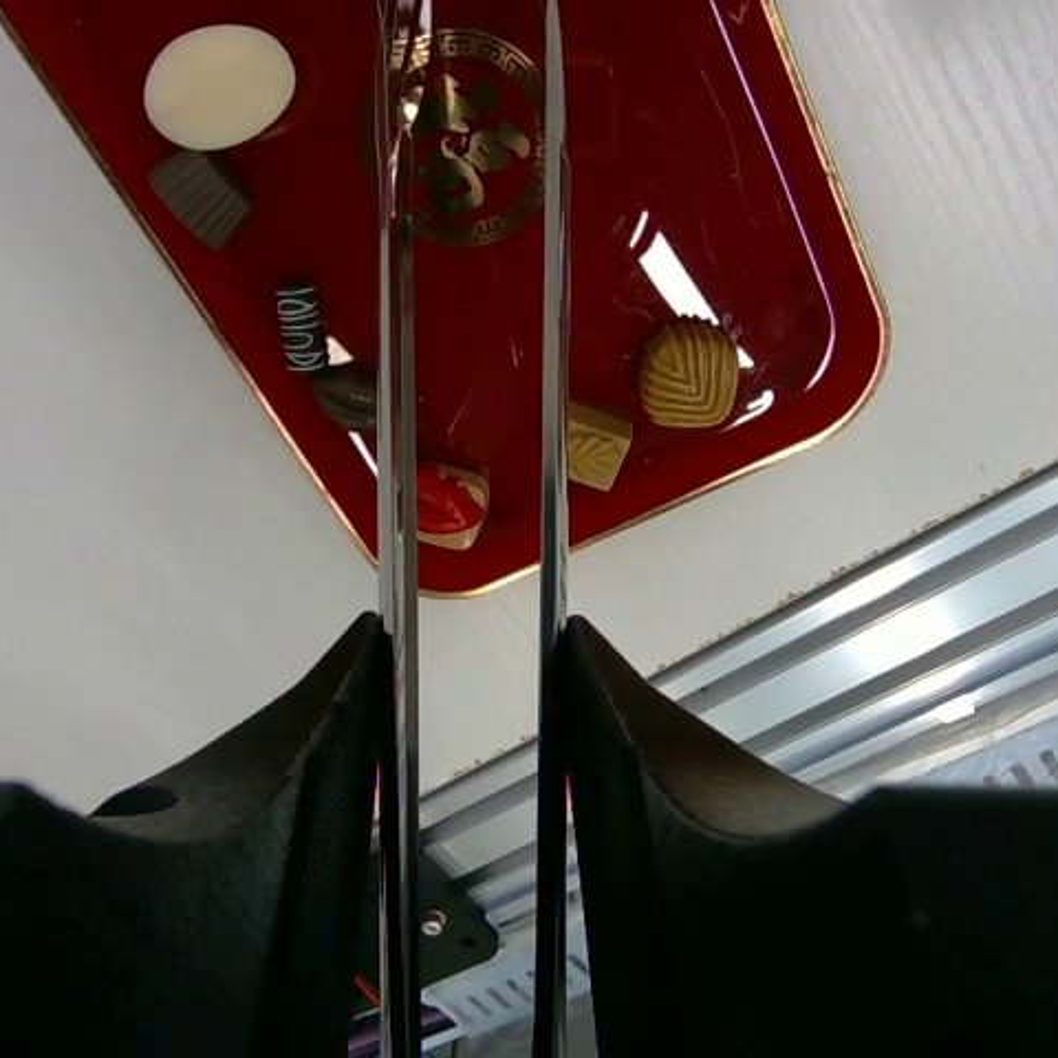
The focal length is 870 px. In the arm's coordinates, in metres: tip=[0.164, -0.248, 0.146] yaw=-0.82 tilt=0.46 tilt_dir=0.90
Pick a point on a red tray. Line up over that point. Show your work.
Red tray: pixel (706, 197)
Going straight down, the gripper lands at: (508, 415)
Gap right in the picture ≈ 0.055 m
Gap up in the picture ≈ 0.065 m
Picture right, in the arm's axes = (cos(yaw), sin(yaw)) = (cos(-0.82), sin(-0.82)) = (0.682, -0.731)
Picture up, in the arm's axes = (-sin(yaw), cos(yaw)) = (0.731, 0.682)
Move = gap right × picture right + gap up × picture up = 0.055 × (0.682, -0.731) + 0.065 × (0.731, 0.682) = (0.085, 0.004) m
Goal = tip + move = (0.164, -0.248) + (0.085, 0.004) = (0.249, -0.244) m
Length of the move = √(0.085² + 0.004²) = 0.085 m
Lined up before the move (within 0.02 m)? 0.085 ≥ 0.02, so no
